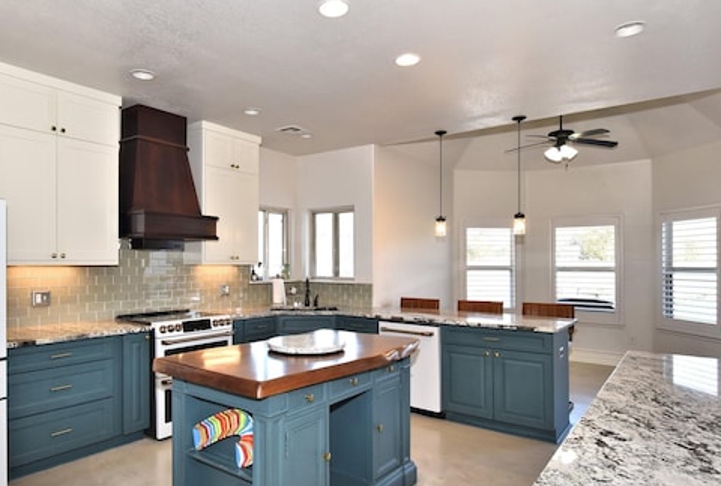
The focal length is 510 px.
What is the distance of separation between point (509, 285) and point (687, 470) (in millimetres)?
6506

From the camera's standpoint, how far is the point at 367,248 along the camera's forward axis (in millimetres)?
5608

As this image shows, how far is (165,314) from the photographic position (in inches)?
173

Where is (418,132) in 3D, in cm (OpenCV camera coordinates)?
(57, -112, 524)

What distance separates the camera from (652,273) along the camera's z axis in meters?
6.84

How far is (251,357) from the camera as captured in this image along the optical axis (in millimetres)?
2607

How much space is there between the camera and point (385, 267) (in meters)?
5.80

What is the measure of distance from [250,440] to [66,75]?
2816 mm

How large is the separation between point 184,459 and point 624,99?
4.16m

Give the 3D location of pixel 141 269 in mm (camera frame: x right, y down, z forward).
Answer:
(-2003, 241, 4478)

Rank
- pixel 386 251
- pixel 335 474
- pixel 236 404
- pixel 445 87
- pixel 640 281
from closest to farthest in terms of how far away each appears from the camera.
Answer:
pixel 236 404, pixel 335 474, pixel 445 87, pixel 386 251, pixel 640 281

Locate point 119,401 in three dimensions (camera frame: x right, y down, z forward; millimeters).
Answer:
(-1813, 1192, 3651)

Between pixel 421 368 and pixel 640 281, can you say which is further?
pixel 640 281

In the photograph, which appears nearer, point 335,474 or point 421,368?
point 335,474

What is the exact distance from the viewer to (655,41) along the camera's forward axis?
3174mm

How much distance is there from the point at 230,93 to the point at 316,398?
252cm

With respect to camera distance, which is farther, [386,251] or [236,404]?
[386,251]

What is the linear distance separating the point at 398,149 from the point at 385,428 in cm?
382

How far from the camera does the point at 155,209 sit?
4.12m

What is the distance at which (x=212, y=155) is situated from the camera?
187 inches

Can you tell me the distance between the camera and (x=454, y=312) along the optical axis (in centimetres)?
522

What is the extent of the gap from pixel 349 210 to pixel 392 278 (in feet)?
3.06

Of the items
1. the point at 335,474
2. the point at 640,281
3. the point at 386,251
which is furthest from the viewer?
the point at 640,281
